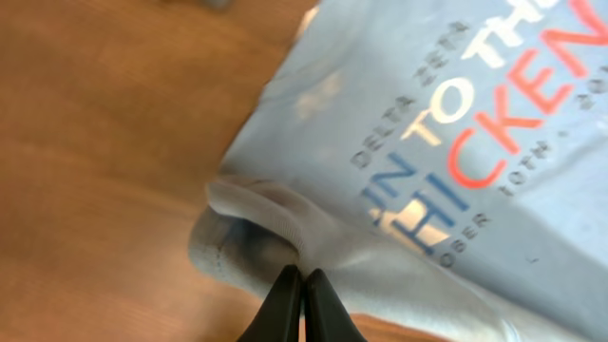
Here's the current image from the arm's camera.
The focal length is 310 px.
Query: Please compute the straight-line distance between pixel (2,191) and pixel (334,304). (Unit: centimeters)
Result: 34.6
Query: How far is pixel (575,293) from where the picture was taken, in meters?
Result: 0.317
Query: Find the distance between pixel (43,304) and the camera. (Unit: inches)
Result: 11.7
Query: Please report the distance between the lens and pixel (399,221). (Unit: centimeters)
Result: 29.5
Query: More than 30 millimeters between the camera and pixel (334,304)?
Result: yes
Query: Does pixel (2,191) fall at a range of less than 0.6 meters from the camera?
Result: yes
